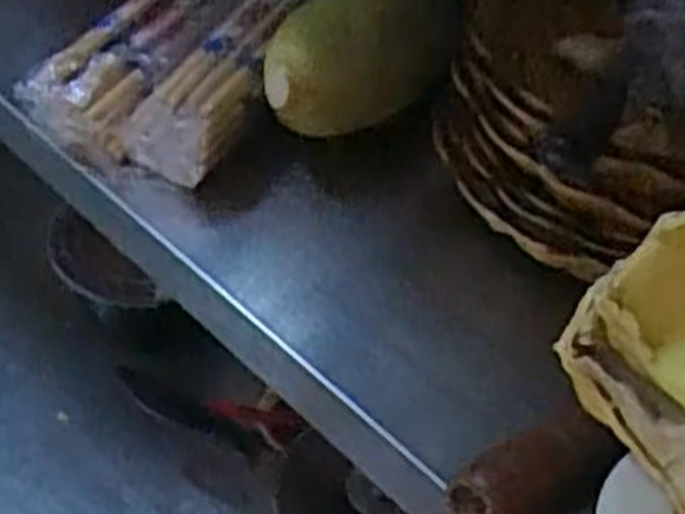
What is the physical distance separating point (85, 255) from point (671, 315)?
663 mm

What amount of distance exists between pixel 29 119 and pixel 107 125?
0.05 m

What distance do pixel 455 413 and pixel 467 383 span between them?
1.8 cm

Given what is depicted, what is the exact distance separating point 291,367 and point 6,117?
223mm

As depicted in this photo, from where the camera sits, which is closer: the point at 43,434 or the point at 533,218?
the point at 533,218

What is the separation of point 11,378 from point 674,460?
0.73m

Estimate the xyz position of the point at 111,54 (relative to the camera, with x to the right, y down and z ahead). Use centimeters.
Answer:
(-10.5, -9.1, 46.5)

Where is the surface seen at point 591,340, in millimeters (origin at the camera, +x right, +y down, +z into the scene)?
(67, 23, 290)

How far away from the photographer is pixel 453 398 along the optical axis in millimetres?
432

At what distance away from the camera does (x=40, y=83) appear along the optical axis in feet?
1.60

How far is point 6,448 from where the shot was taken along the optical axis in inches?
33.26

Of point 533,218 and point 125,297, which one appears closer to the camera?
point 533,218

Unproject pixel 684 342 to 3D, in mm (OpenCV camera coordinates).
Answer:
(90, 24, 287)

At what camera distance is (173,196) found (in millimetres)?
508

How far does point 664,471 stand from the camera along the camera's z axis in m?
0.28

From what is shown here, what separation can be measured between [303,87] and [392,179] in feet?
0.24

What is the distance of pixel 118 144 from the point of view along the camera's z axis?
1.628ft

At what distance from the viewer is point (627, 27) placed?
0.47m

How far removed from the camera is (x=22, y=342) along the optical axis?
91.0 cm

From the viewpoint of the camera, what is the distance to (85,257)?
87.1 cm
